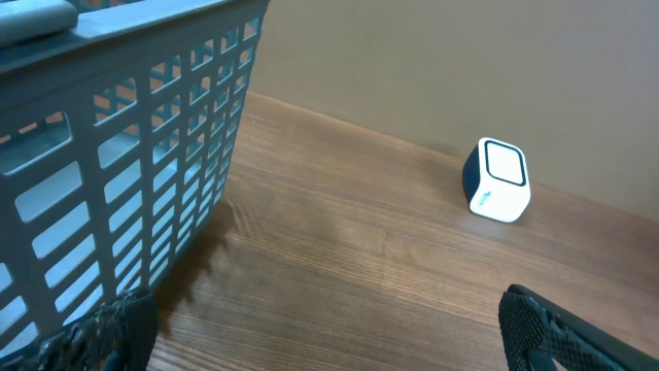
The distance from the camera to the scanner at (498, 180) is 538 mm.
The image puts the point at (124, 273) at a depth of 218 mm.
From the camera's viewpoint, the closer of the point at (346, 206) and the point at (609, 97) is the point at (346, 206).
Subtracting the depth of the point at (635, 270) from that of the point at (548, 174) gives 135 mm.
